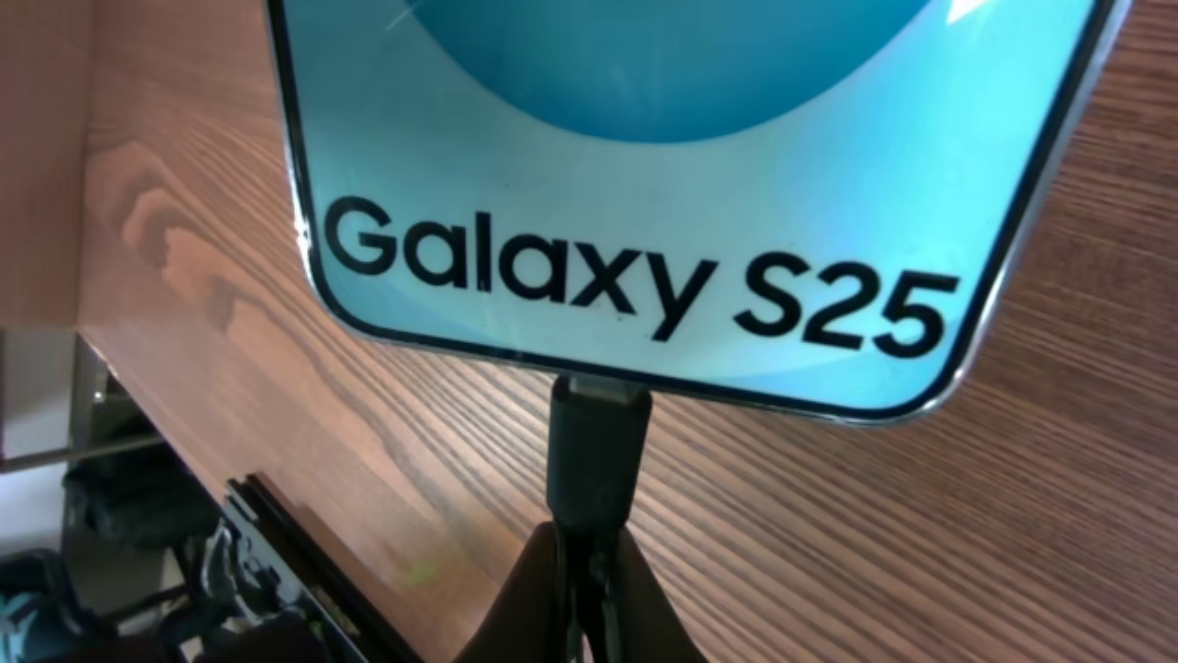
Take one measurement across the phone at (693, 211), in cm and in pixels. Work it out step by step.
Actual span ≈ 7.0 cm
Edge pixels: (297, 211), (1035, 211)
Span in pixels = 1035 - 297 = 738 px
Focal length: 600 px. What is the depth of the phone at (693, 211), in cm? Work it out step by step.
Distance from the camera = focal length × actual span / span in pixels = 600 × 7.0 / 738 = 5.7 cm
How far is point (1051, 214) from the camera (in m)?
0.166
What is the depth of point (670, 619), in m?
0.063
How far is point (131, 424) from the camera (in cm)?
186.7
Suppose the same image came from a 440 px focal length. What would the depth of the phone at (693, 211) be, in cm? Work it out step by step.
Distance from the camera = focal length × actual span / span in pixels = 440 × 7.0 / 738 = 4.2 cm
